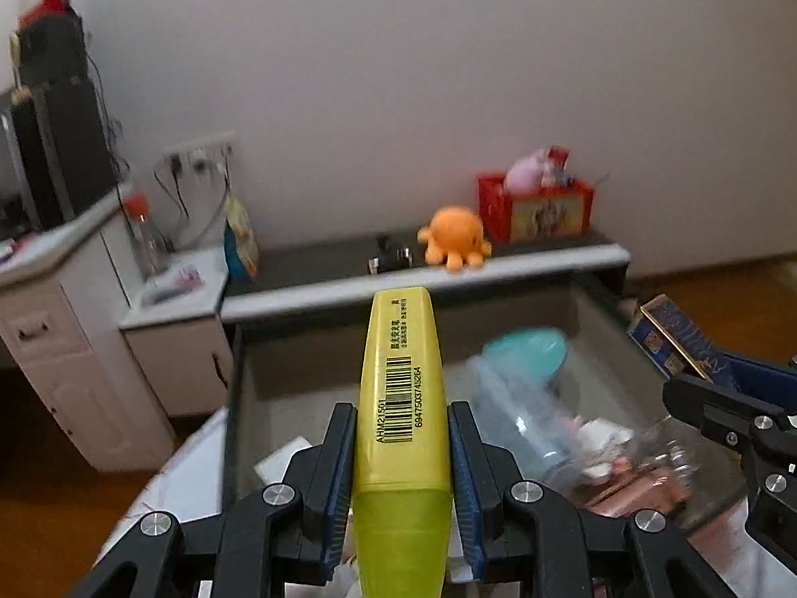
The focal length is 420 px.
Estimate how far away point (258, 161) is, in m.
1.138
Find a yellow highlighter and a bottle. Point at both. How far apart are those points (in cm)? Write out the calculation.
Yellow highlighter: at (401, 489), depth ≈ 9.2 cm
Bottle: at (147, 243), depth ≈ 106.2 cm
Gap across the image ≈ 77.5 cm
Depth gap = 106.2 − 9.2 = 97.0 cm
Straight-line distance = √(gap across the image² + depth gap²) = √(77.5² + 97.0²) = 124.2 cm
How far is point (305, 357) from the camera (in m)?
0.303
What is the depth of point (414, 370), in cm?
12.0
